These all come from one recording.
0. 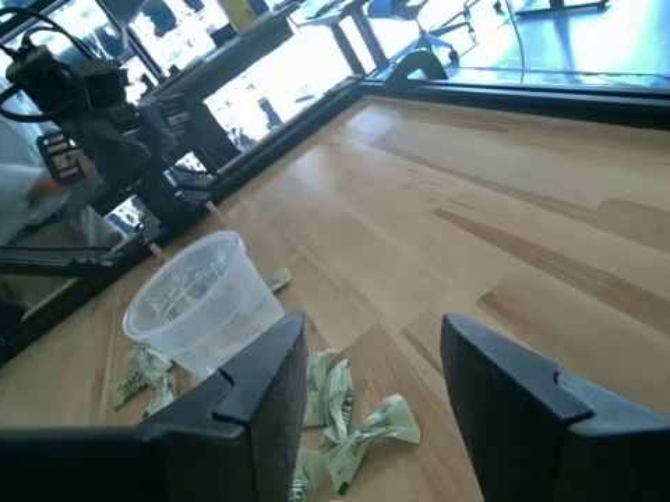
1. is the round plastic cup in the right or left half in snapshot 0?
left
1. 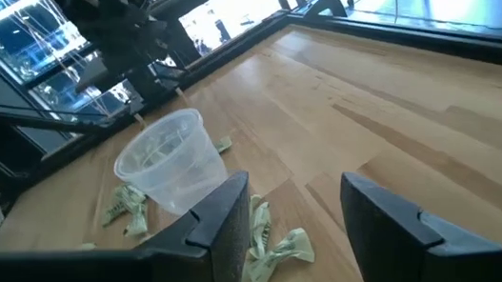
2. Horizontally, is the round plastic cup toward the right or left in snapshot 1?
left
